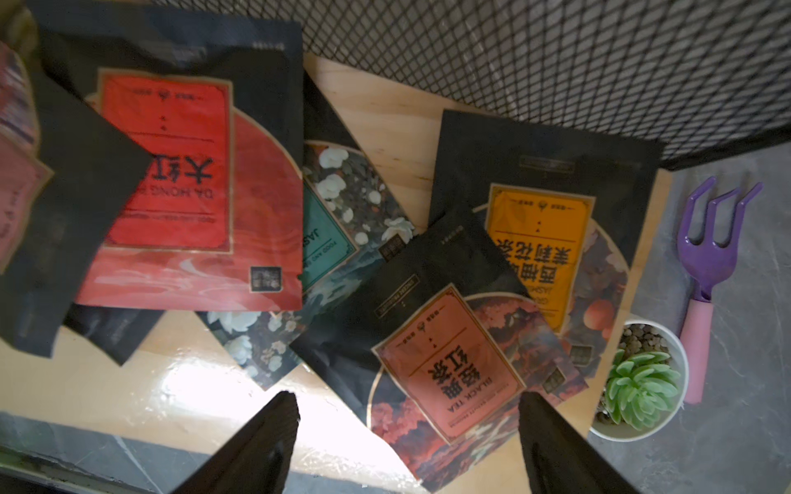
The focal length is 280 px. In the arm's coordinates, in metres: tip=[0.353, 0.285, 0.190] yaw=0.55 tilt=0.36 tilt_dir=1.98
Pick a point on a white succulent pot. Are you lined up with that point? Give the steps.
White succulent pot: pixel (622, 433)
Going straight down, the gripper lands at: (404, 384)
Offset right in the image ≈ 0.178 m
Offset up in the image ≈ -0.098 m
Image right, in the arm's axes = (cos(yaw), sin(yaw)) = (cos(0.55), sin(0.55)) = (0.853, 0.523)
Image up, in the arm's axes = (-sin(yaw), cos(yaw)) = (-0.523, 0.853)
Move = offset right · image right + offset up · image up = 0.178 · (0.853, 0.523) + (-0.098) · (-0.523, 0.853) = (0.203, 0.009) m
New position = tip + move = (0.353, 0.285) + (0.203, 0.009) = (0.556, 0.294) m
Length of the move = √(0.203² + 0.009²) = 0.203 m
Lined up (within 0.02 m)? 0.203 ≥ 0.02, so no
